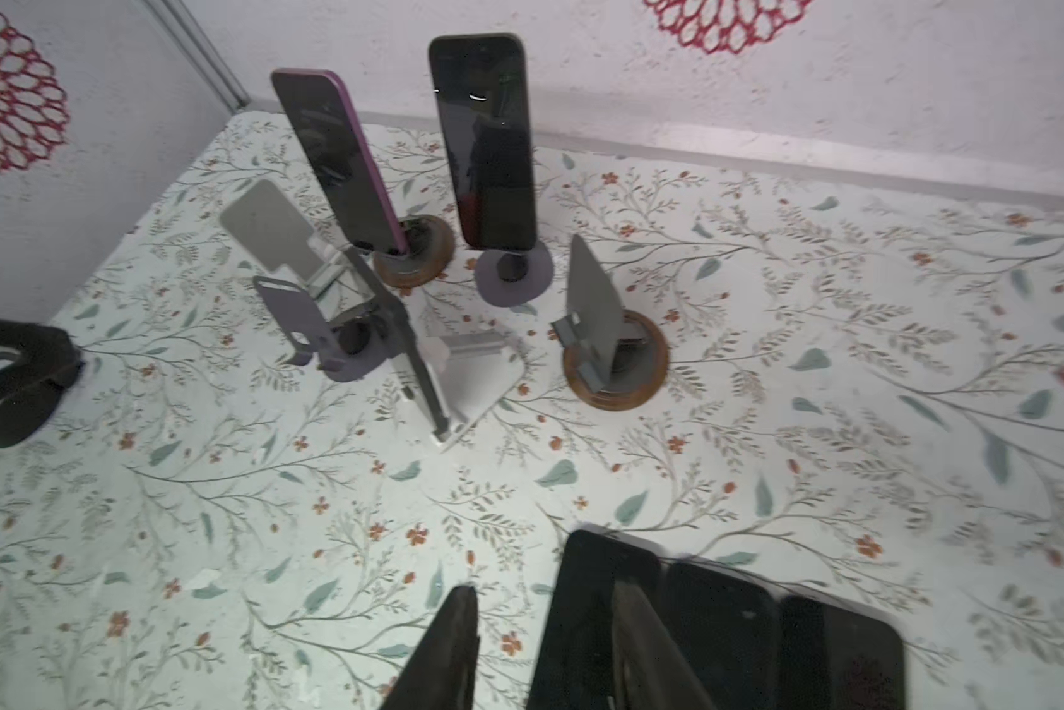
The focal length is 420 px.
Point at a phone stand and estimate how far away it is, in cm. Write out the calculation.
Position in the image: (514, 275)
Endpoints: (476, 282), (554, 268)
Apparent span = √((554 − 476)² + (282 − 268)²) = 79 px
True span ≈ 8.1 cm
Distance = focal length × true span ÷ apparent span = 420 × 8.1 ÷ 79 = 43.1 cm
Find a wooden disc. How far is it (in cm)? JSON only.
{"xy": [610, 401], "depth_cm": 35.5}
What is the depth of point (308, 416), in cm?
40.1
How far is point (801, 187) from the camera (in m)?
0.43
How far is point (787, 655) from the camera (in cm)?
26.2
